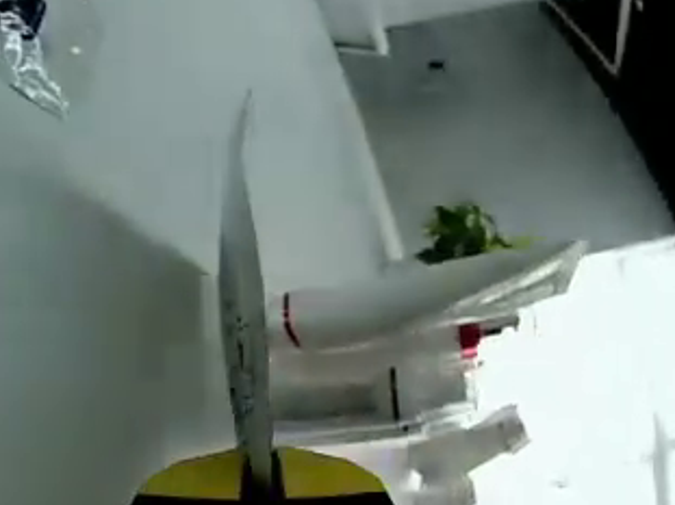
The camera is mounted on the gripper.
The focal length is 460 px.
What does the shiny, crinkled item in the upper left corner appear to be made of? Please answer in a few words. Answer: Clear plastic or foil
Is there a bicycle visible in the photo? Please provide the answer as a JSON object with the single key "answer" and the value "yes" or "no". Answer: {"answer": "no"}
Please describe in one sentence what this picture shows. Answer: The picture shows a tilted view of a pale room, with a thin grey blade-like piece rising from a yellow and black part at the bottom edge, white objects with red markings beside it, and a green leafy plant behind them.
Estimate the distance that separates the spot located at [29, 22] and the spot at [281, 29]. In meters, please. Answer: 0.466 m.
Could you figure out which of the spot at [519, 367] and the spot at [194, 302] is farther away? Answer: The spot at [519, 367].
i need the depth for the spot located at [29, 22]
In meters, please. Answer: 0.122 m.
